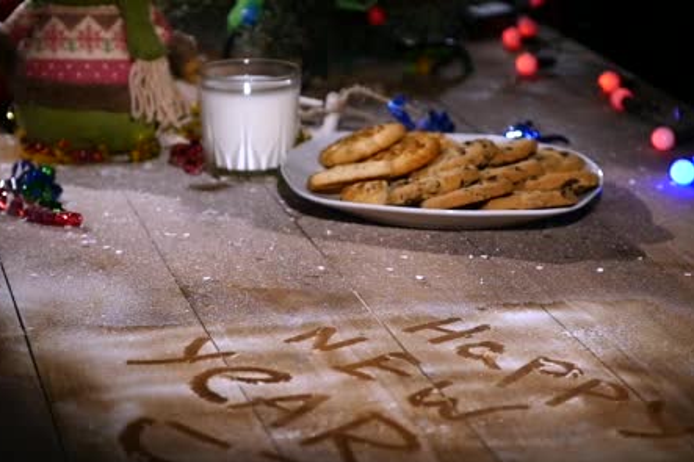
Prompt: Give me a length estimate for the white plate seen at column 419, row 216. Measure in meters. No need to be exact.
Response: I make the white plate seen at column 419, row 216 about 0.2 m.

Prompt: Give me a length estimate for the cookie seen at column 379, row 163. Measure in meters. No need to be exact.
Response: I make the cookie seen at column 379, row 163 about 0.1 m.

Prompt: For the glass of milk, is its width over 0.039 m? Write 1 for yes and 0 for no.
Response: 1

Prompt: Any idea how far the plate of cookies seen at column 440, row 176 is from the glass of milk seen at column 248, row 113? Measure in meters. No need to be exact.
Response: My estimate is 0.2 m.

